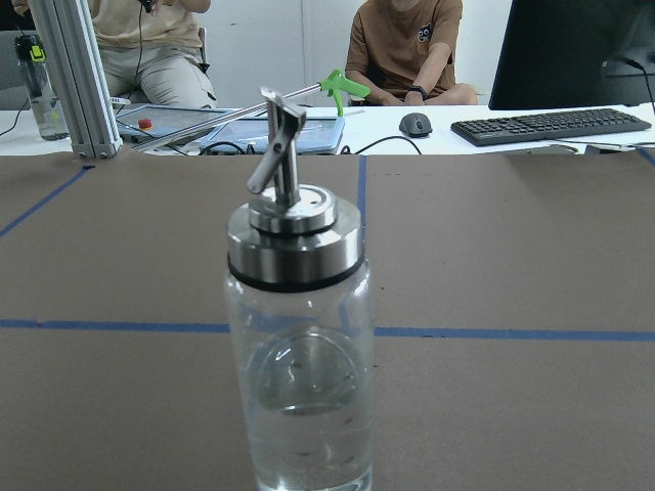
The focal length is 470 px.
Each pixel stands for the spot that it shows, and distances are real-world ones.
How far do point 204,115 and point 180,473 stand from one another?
107.5 cm

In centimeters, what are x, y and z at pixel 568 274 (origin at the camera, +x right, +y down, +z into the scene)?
(21.8, 2.8, 43.1)

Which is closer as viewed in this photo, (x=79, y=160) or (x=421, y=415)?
(x=421, y=415)

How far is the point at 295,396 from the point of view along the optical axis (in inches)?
7.25

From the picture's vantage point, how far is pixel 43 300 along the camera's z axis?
0.416 metres

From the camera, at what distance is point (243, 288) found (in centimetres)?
16.9

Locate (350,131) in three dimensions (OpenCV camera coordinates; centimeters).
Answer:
(5.3, -27.4, 115.1)

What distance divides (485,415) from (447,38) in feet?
5.841

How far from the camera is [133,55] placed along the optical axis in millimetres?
1617

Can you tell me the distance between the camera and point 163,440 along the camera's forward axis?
287mm

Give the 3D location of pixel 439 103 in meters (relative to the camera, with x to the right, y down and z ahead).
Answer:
(0.375, -0.476, 1.605)

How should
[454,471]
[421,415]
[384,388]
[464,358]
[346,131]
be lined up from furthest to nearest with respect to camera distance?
[346,131] → [464,358] → [384,388] → [421,415] → [454,471]

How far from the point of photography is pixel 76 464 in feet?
0.899

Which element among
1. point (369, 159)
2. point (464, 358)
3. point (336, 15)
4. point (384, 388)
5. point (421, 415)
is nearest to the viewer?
point (421, 415)

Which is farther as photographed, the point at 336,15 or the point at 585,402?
the point at 336,15

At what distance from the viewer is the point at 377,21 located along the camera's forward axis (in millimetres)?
1929

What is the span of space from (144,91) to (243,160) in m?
1.128

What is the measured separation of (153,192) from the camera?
613 millimetres

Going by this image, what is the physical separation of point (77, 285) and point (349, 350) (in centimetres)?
34.7

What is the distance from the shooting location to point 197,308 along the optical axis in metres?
0.401

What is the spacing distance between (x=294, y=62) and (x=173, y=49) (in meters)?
0.943

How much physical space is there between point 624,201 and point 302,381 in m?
0.532
